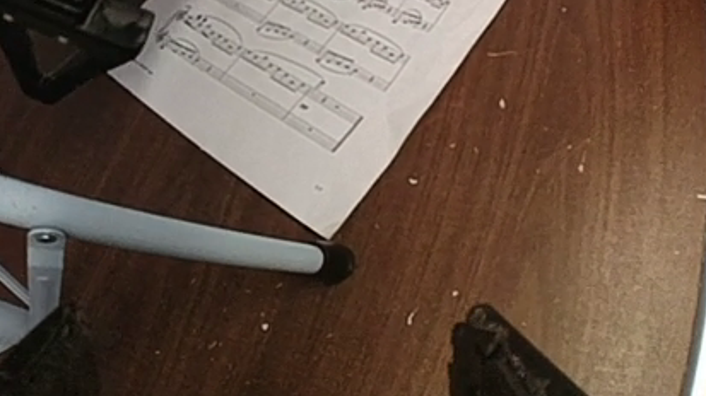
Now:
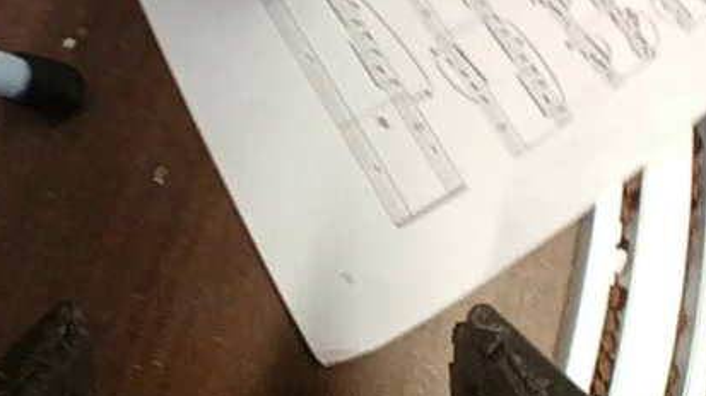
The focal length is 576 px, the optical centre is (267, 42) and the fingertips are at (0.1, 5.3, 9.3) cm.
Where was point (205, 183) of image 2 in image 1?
[442, 322]
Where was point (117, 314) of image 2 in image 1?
out of view
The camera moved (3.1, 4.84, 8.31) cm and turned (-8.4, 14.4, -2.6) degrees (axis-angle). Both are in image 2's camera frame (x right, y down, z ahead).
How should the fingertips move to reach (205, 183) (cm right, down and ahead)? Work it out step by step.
Match in image 1: (442, 322)
Lens distortion: too large to triangulate
Estimated depth ≈ 17.5 cm
Right of the camera = (x − centre x) × depth / focal length = (205 − 267) × 17.5 / 576 = -1.9 cm
Down from the camera = (y − centre y) × depth / focal length = (183 − 42) × 17.5 / 576 = 4.3 cm
From the fingertips = (right, down, depth) − fingertips = (-1.9, 4.3, 17.5) − (0.1, 5.3, 9.3) = (-2.0, -1.0, 8.2) cm
Would closing now pinch that exact spot? no
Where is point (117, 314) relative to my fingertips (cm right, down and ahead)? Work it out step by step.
Match in image 1: out of view, so can't triangulate
Estimated depth ≈ 15.7 cm
Right of the camera ≈ -4.6 cm
Down from the camera ≈ 8.2 cm
From the fingertips = (right, down, depth) − fingertips = (-4.6, 8.2, 15.7) − (0.1, 5.3, 9.3) = (-4.7, 2.9, 6.4) cm
Would closing now pinch that exact spot? no
